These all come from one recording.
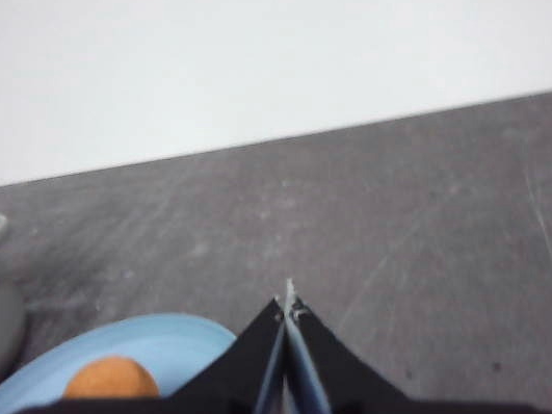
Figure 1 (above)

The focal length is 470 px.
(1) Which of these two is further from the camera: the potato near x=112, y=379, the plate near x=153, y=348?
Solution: the plate
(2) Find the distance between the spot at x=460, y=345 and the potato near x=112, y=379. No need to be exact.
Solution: 217 mm
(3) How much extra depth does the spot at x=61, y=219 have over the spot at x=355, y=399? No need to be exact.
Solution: 588 mm
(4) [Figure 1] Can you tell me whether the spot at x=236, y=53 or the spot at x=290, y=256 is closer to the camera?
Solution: the spot at x=290, y=256
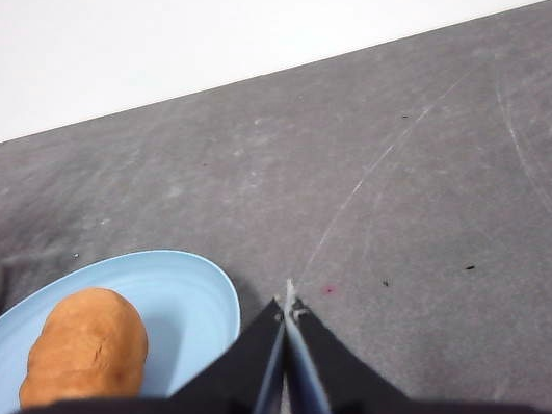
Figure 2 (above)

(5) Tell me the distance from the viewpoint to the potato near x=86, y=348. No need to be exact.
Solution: 243 mm
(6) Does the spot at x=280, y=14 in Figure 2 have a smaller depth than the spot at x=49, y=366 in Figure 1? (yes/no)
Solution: no
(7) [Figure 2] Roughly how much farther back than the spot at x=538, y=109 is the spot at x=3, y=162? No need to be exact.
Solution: 315 mm
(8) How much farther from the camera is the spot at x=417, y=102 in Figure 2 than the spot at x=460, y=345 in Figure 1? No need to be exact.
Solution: 209 mm
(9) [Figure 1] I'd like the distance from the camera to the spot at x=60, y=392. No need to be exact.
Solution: 337 mm
